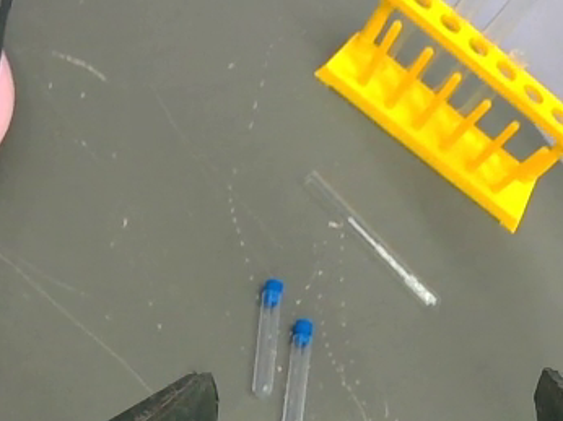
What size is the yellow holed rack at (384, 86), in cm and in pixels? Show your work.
Physical size ≈ 21.5 cm
Edge pixels: (365, 26), (546, 170)
Size in the image = √((546 − 365)² + (170 − 26)²) = 231 px
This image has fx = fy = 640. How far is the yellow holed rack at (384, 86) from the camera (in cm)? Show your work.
Depth = focal length × physical size ÷ size in the image = 640 × 21.5 ÷ 231 = 59.6 cm
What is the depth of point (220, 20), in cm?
54.8
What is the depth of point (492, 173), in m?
0.612
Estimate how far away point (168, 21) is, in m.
0.519
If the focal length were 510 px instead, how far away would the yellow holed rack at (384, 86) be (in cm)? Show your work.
Depth = focal length × physical size ÷ size in the image = 510 × 21.5 ÷ 231 = 47.5 cm
